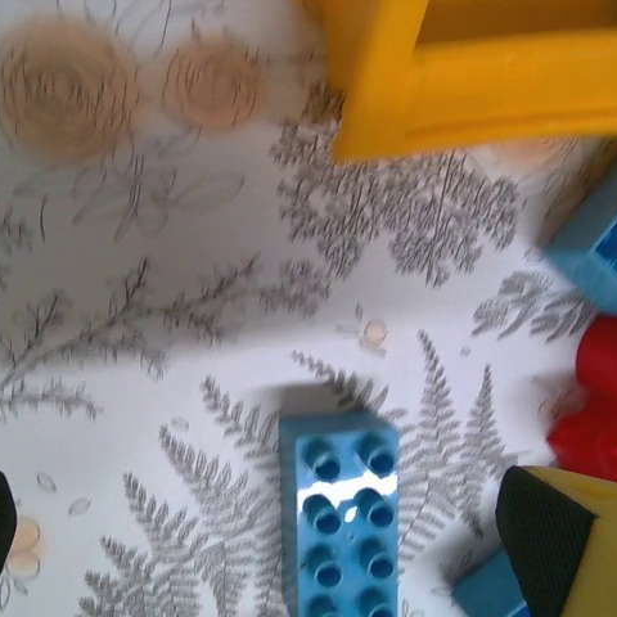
For a straight-on approach to the blue brick at [487, 591], shift the end effector 0.079 m to the right and 0.085 m down.
Measured along the approach axis, the fingertips are short of the blue lego at [338, 459] by 0.039 m.
The along-axis distance from the fingertips to the blue brick at [487, 591] works out to 0.039 m.
To be in line with the blue lego at [338, 459], the fingertips should slide 0.024 m to the right.
